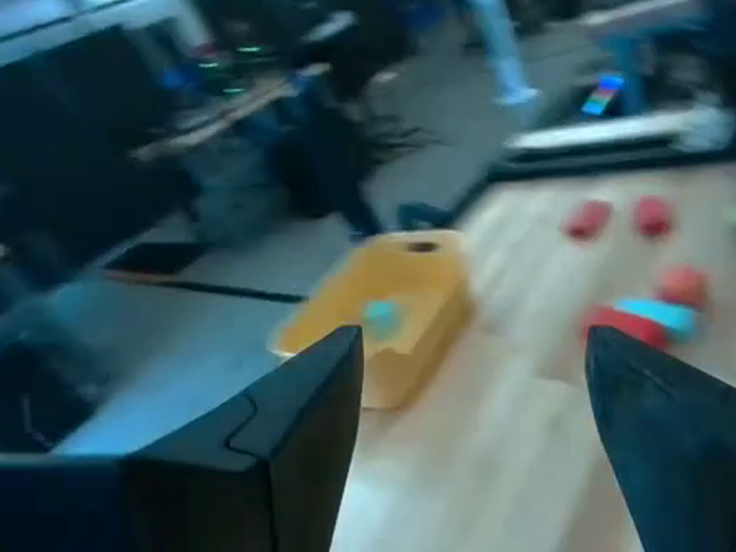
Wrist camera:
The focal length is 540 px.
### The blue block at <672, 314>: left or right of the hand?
It's right for the blue block at <672, 314>.

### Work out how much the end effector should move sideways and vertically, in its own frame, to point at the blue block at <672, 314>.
It's 7.4in to the right and 5.5in down in the gripper's frame.

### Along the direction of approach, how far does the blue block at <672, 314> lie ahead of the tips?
About 12.1in.

